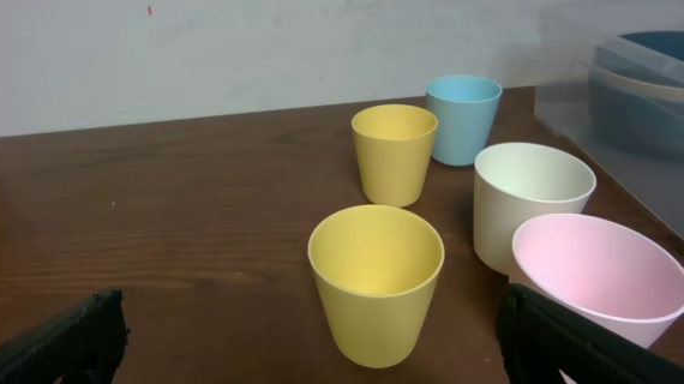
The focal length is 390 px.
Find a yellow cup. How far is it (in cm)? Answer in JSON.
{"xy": [376, 282], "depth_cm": 27.9}
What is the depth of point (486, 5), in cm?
53.2
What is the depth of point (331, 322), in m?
0.236
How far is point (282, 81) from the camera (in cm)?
58.4
